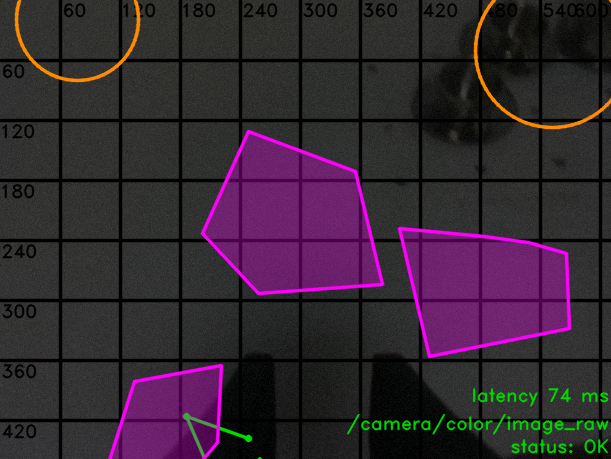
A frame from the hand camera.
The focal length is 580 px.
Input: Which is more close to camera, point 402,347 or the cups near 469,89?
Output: point 402,347
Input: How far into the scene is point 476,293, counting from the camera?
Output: 440 mm
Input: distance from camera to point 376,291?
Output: 441 mm
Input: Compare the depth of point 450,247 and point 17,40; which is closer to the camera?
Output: point 450,247
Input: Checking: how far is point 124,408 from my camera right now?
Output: 394 mm
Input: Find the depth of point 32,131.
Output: 520 mm
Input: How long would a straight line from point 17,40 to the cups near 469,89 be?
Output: 442 mm
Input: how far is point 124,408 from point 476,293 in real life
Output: 266 mm
